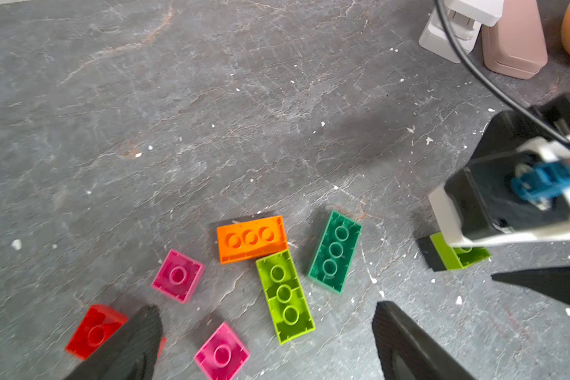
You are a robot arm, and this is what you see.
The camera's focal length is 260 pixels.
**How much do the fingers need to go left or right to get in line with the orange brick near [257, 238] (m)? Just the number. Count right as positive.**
-0.010

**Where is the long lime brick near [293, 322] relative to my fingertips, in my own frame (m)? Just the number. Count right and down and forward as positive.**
(+0.021, +0.111, +0.078)

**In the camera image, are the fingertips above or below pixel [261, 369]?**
Above.

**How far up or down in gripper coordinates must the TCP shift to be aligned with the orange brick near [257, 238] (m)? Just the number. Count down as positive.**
+0.075

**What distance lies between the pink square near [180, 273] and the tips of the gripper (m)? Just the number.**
0.155

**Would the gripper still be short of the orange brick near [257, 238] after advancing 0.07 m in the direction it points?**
Yes.

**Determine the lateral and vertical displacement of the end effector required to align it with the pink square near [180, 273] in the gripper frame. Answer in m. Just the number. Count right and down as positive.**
(-0.077, +0.087)

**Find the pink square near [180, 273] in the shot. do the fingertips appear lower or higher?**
Lower.

